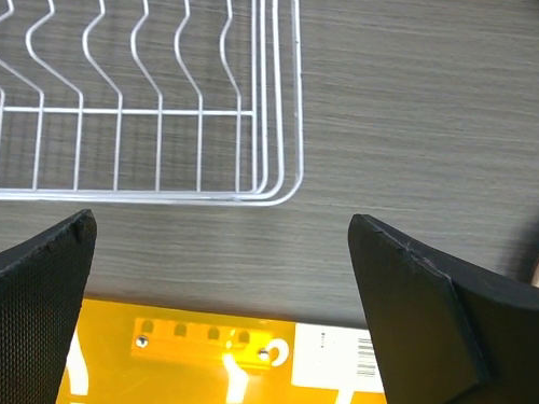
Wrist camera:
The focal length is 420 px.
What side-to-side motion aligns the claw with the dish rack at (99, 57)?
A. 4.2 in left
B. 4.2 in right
A

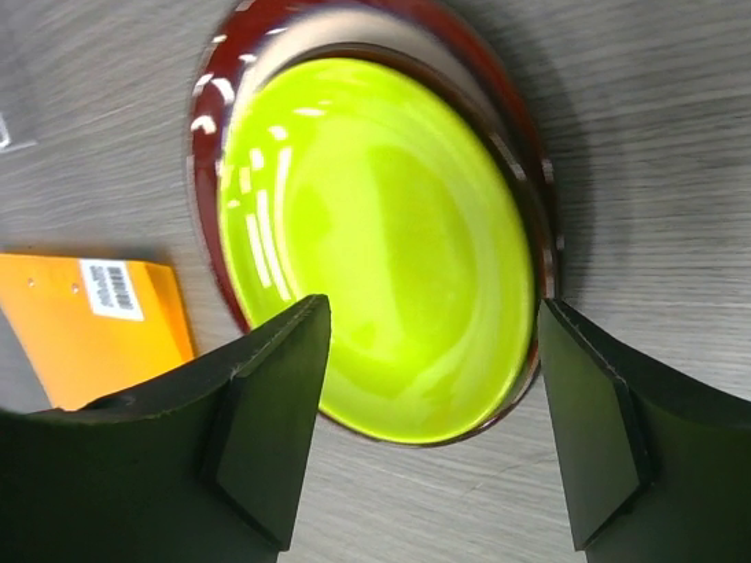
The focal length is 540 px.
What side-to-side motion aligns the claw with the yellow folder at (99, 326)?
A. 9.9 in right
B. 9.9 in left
B

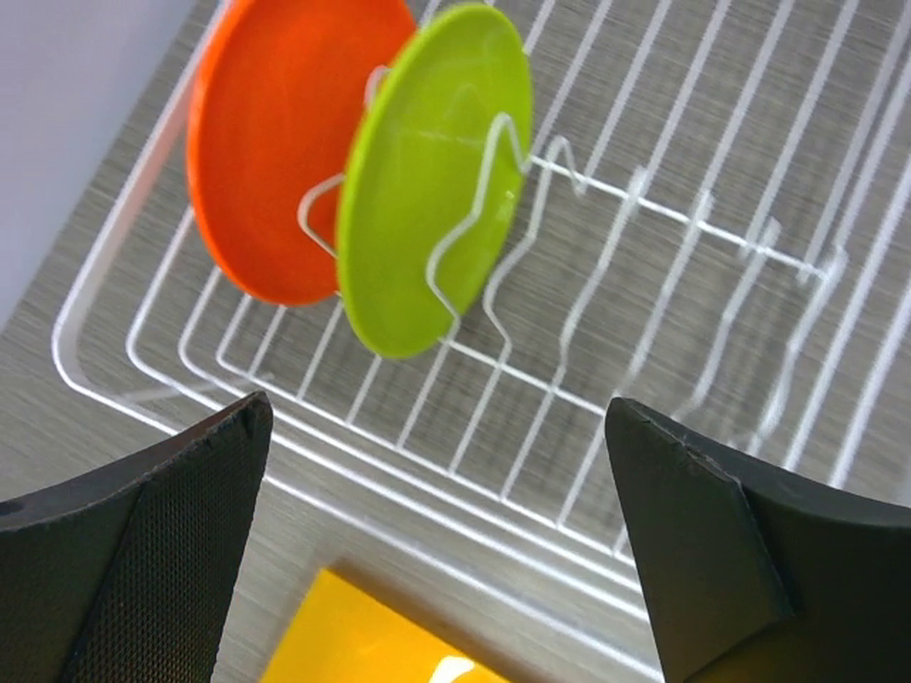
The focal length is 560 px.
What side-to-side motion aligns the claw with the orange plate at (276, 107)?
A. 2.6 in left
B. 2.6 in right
A

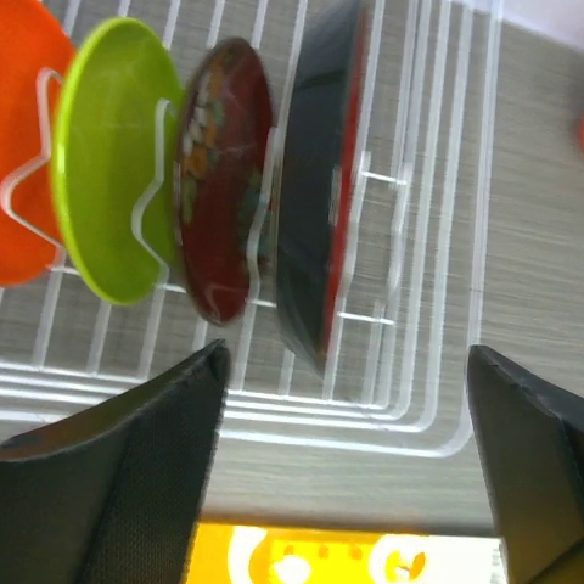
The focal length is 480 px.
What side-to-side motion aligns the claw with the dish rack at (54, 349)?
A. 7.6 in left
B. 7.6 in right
A

